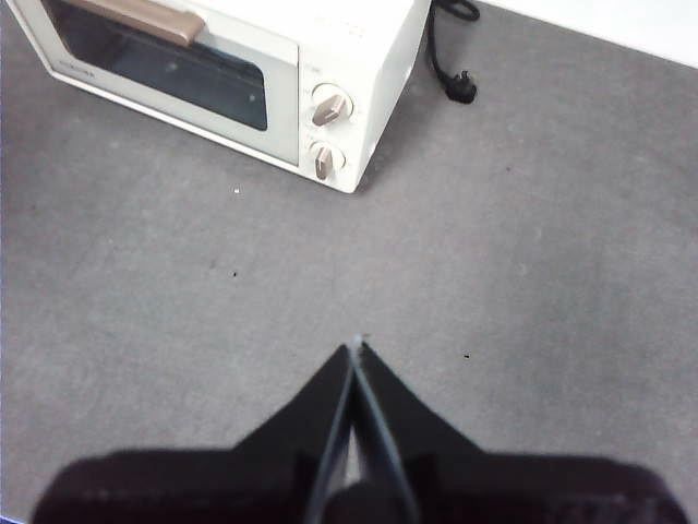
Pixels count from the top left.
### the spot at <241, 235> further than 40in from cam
No

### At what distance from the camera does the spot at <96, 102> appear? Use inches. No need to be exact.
About 22in

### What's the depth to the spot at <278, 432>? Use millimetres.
About 84mm

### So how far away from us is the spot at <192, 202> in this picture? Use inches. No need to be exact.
About 21in

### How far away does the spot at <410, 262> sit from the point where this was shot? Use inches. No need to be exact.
About 21in

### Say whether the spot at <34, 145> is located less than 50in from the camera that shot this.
Yes

